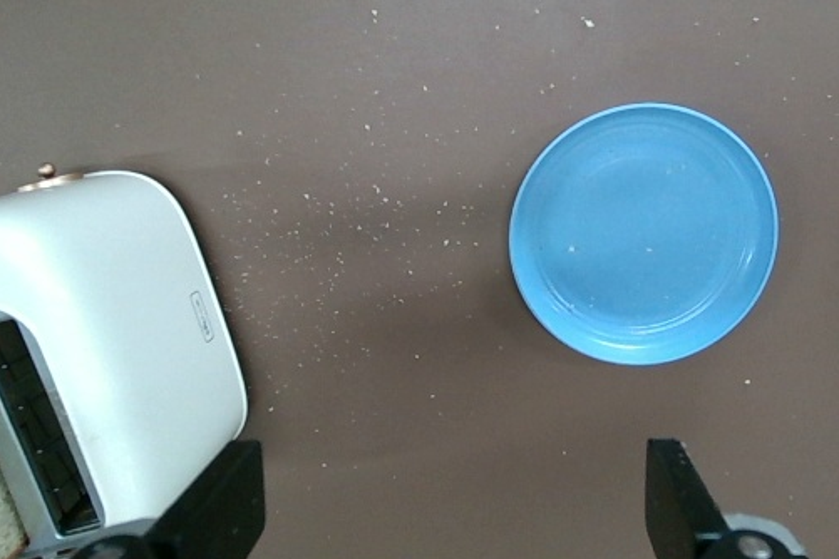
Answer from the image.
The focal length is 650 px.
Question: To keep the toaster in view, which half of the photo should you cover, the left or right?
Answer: right

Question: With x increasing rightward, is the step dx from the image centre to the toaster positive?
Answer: no

